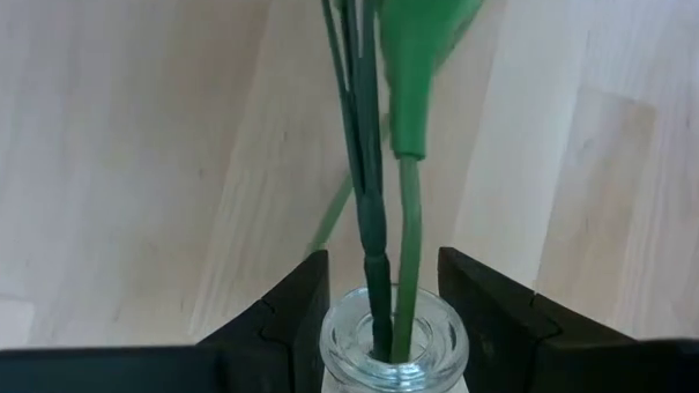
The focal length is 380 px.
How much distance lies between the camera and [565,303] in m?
0.170

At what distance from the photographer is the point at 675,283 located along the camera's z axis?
187 mm

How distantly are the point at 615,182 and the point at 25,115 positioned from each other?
23.5 centimetres

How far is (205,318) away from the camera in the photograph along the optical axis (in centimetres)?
13.0

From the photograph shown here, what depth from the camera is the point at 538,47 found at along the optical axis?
0.538 feet

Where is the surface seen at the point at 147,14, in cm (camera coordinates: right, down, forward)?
(-6.8, -6.1, 12.3)

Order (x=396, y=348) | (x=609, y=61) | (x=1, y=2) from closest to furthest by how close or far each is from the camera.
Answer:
1. (x=396, y=348)
2. (x=1, y=2)
3. (x=609, y=61)

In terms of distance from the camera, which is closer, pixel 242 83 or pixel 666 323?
pixel 242 83

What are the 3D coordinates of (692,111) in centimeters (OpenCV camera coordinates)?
(17.3, -4.3, 18.8)

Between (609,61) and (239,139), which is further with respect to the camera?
(609,61)

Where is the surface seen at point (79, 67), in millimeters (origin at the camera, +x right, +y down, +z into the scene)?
(-87, -41, 118)

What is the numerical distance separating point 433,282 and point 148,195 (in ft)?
0.365

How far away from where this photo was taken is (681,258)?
187 mm

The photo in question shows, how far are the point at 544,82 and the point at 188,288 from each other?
6.61 inches

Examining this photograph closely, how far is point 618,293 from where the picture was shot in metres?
0.177

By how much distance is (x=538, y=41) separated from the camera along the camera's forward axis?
164 mm

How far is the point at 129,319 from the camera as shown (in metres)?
0.123

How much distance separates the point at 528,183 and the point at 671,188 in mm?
85

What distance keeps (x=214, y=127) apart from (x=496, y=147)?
0.113 meters

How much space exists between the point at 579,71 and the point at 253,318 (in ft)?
0.585

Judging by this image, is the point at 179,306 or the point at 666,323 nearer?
the point at 179,306

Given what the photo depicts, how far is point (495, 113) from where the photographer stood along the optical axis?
159 millimetres

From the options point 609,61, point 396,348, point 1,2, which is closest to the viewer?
point 396,348
